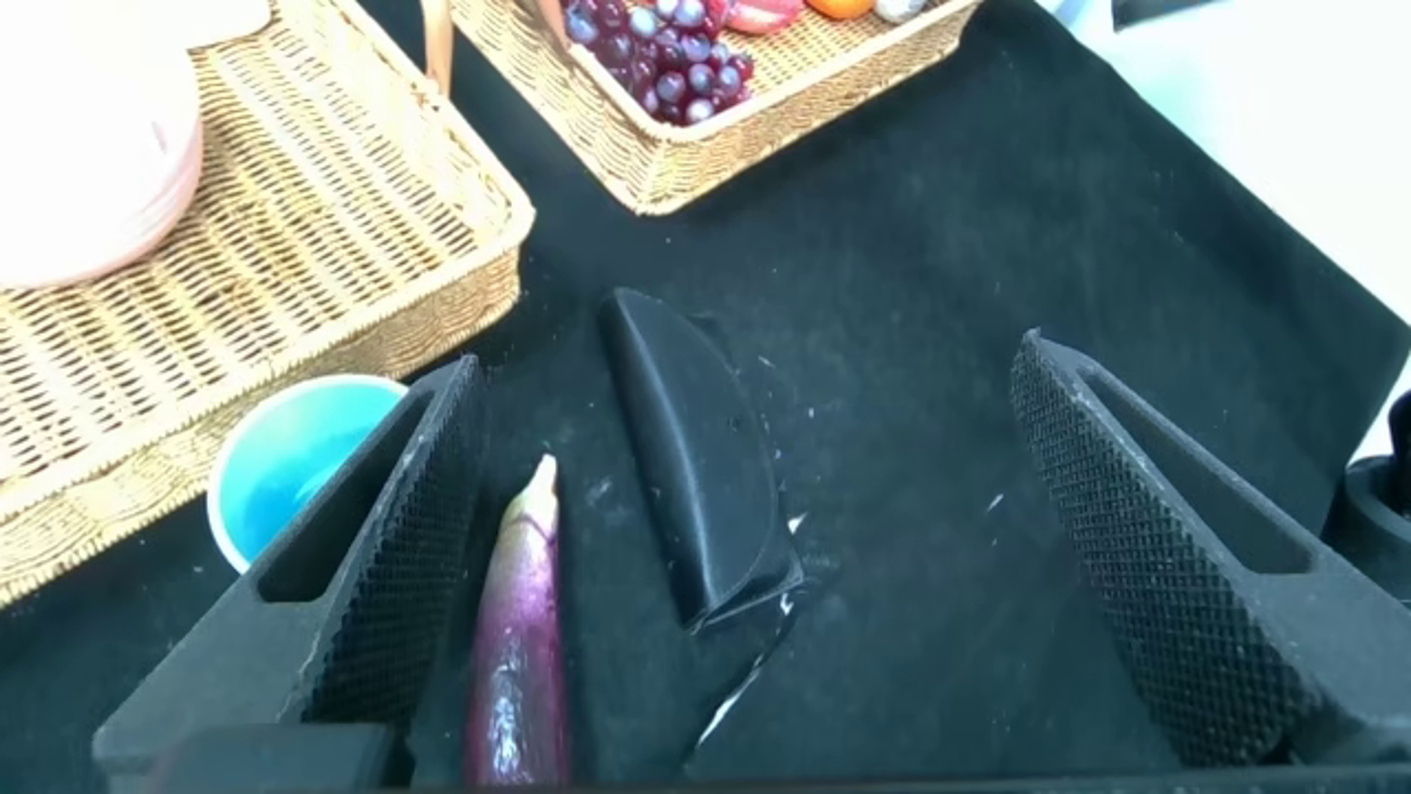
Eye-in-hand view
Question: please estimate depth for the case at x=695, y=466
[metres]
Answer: roughly 0.345 metres

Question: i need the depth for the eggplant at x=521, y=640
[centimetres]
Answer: roughly 28.7 centimetres

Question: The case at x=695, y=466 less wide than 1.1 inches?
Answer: no

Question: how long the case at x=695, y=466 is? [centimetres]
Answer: roughly 16.6 centimetres

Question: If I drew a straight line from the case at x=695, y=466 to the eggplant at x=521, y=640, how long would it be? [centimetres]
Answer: roughly 11.2 centimetres

